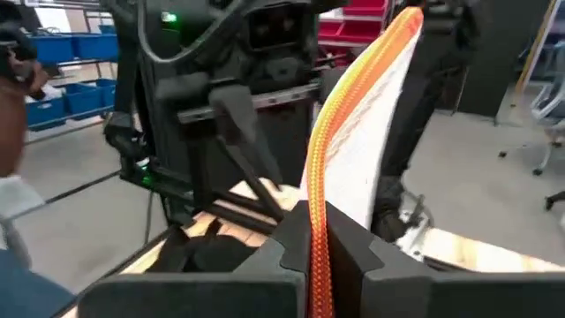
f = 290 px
Question: What is the Euclidean distance between the spot at pixel (65,204) and the spot at pixel (48,168) (m)? Just the number.
Answer: 0.74

Question: How far back from the lens is the spot at pixel (435,88) (m)? Just the number.
Answer: 0.38

Question: please estimate depth for the spot at pixel (438,126)
Give it in m. Just the number.
Answer: 3.92

Question: Which is the more faraway one, the spot at pixel (65,204) or the spot at pixel (36,239)?
Answer: spot at pixel (65,204)

